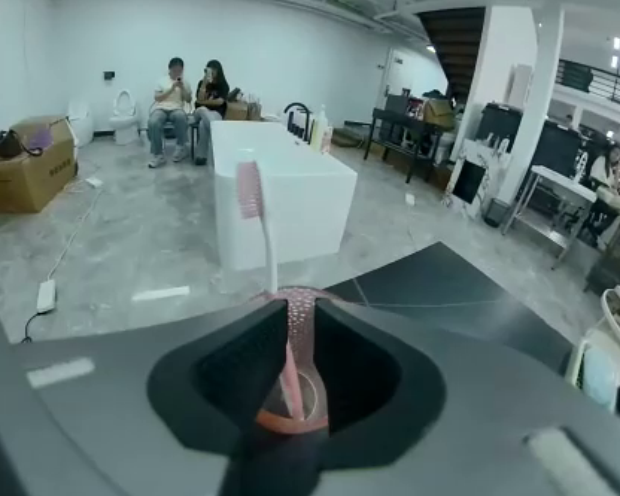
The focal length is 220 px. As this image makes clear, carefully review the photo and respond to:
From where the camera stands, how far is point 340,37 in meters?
3.257

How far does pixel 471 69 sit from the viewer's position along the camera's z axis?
2.817 metres

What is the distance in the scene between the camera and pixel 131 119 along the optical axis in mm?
2482

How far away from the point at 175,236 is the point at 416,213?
2128 millimetres

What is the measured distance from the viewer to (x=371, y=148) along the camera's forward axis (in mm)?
3774

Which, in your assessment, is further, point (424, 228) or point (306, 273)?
point (424, 228)

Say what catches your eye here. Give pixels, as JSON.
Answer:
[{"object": "slim pink-and-white plastic toothbrush", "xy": [251, 192]}, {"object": "round pink cup", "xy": [291, 419]}]

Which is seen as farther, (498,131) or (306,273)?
(498,131)

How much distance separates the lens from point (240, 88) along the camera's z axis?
3.279m

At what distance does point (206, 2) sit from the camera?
206.6 centimetres

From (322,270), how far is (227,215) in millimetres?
640

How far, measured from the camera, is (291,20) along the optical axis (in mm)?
2749

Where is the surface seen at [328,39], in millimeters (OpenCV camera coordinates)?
(405, -4016, 3209)

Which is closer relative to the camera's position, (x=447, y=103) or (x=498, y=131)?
(x=498, y=131)

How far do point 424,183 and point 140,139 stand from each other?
4460 mm

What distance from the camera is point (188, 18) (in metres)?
2.151

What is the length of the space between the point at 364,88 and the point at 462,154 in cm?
331.4

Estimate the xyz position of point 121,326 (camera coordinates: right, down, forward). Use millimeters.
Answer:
(-849, 409, 868)
